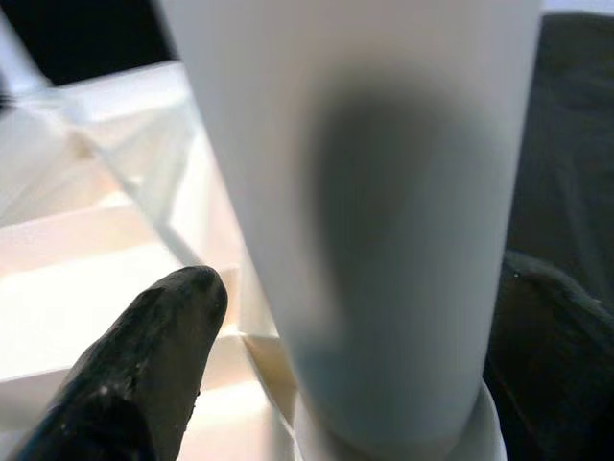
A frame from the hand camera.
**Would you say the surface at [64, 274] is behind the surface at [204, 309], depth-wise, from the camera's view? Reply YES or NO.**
YES

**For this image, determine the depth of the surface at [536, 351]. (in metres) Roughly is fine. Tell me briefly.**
Looks like 0.07 m.

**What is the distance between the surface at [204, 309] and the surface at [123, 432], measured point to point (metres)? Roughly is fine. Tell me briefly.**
Straight line: 0.03 m.

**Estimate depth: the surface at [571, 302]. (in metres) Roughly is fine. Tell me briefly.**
About 0.06 m from the camera.

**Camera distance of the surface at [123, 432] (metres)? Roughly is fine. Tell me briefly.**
Close to 0.06 m.

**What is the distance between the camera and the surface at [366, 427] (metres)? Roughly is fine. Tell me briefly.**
0.07 m or so.

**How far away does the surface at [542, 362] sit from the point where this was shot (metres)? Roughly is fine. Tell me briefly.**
That's 0.07 m.

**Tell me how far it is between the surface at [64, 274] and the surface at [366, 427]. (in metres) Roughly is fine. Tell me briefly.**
roughly 0.19 m

